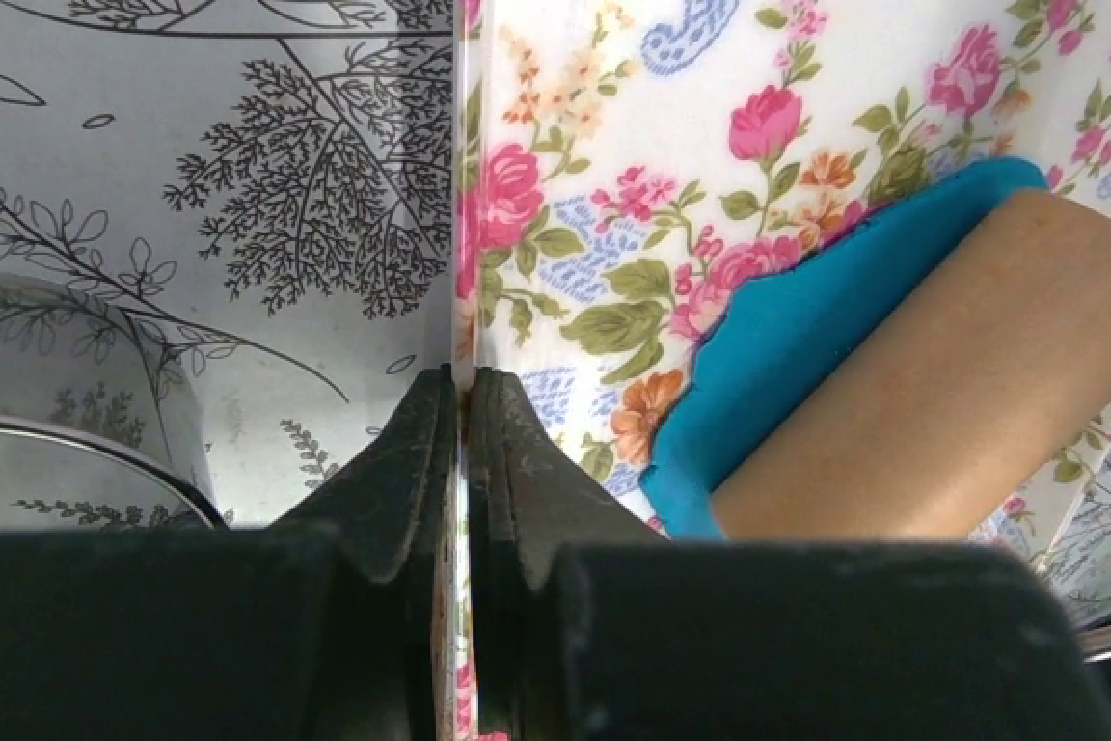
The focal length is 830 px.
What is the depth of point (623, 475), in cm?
18.5
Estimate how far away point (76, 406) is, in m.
0.112
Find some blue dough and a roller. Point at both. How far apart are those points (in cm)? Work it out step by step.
Blue dough: at (807, 311), depth ≈ 17.7 cm
Roller: at (1029, 334), depth ≈ 15.7 cm
Gap in the image plane ≈ 3.5 cm
Depth gap = 17.7 - 15.7 = 2.0 cm
Distance = sqrt(gap in the image plane^2 + depth gap^2) = sqrt(3.5^2 + 2.0^2) = 4.0 cm
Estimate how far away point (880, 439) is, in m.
0.164
